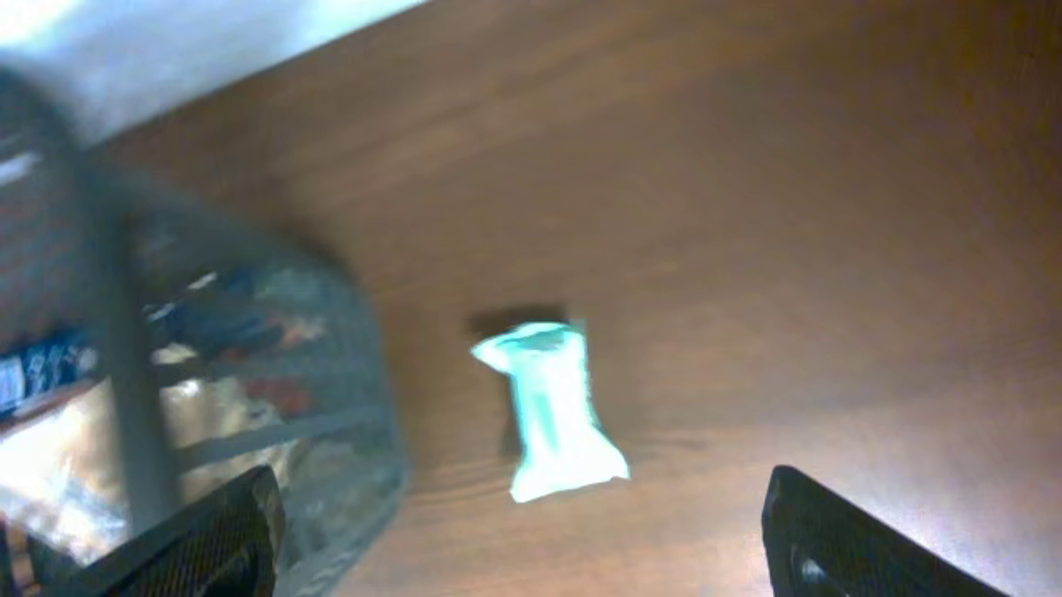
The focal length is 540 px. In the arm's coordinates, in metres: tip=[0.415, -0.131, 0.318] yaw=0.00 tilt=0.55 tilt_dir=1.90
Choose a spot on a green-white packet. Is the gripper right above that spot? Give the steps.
Green-white packet: at (573, 458)
Going straight down, the gripper lands at: (611, 380)
Error right in the image ≈ -0.026 m
Error up in the image ≈ -0.053 m
Image right, in the arm's axes = (cos(yaw), sin(yaw)) = (cos(0.00), sin(0.00)) = (1.000, 0.000)
Image up, in the arm's axes = (-sin(yaw), cos(yaw)) = (0.000, 1.000)
Move = error right * image right + error up * image up = -0.026 * (1.000, 0.000) + (-0.053) * (0.000, 1.000) = (-0.026, -0.053) m
New position = tip + move = (0.415, -0.131) + (-0.026, -0.053) = (0.389, -0.184) m
Length of the move = sqrt((-0.026)^2 + (-0.053)^2) = 0.059 m
Lined up (within 0.02 m)? 0.059 >= 0.02, so no
